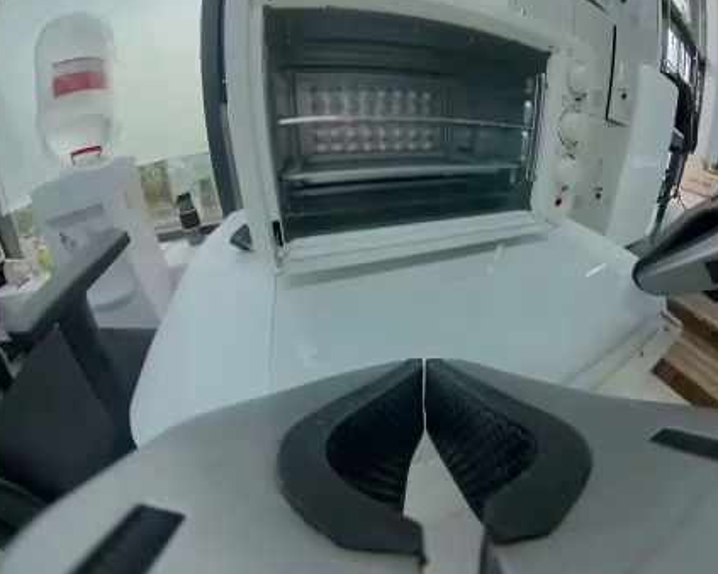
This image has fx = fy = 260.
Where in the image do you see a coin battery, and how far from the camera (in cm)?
coin battery not found
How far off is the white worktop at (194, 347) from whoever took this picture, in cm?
20.6 centimeters
